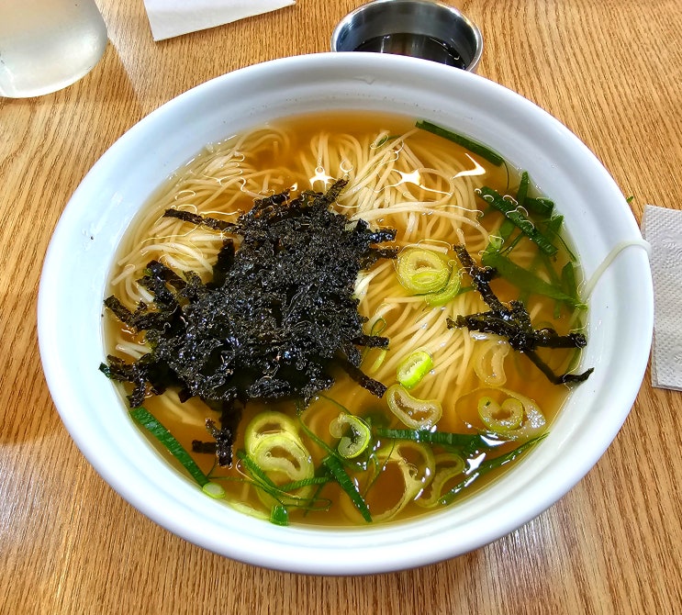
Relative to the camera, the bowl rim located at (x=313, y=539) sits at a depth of 22.1 centimeters.
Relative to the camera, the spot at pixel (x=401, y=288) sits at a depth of 28.5 centimeters.
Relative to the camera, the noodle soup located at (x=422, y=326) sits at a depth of 27.8 centimeters.
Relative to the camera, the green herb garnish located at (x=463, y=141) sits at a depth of 29.9 centimeters.
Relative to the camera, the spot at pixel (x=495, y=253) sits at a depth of 28.0 centimeters.
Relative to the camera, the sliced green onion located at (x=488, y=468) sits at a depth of 24.5 centimeters.
